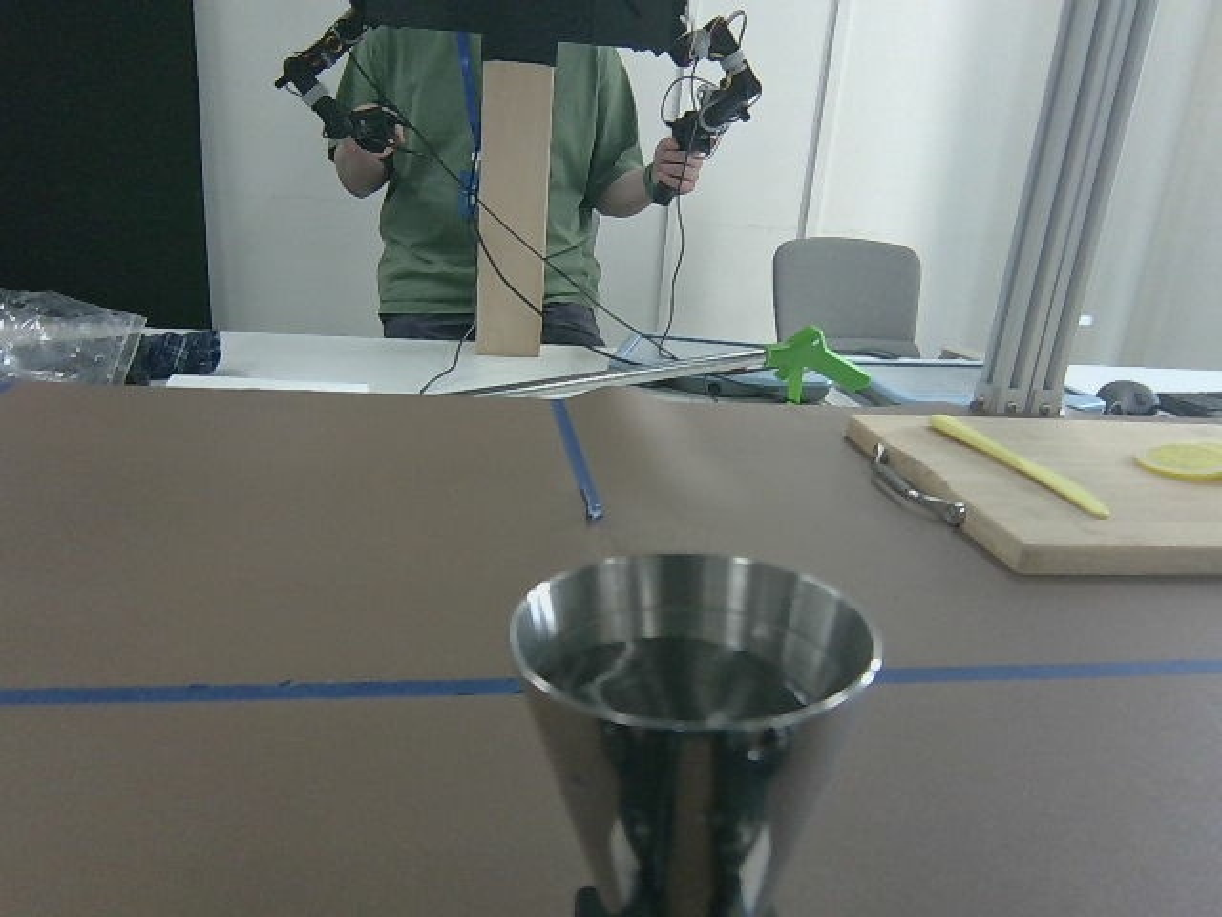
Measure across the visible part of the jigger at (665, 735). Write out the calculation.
Physical size ≈ 5.1 cm
Endpoints: (541, 735), (842, 735)
Apparent size = 842 − 541 = 301 px
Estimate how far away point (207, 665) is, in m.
0.371
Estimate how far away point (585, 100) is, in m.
1.357
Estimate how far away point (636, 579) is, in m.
0.178
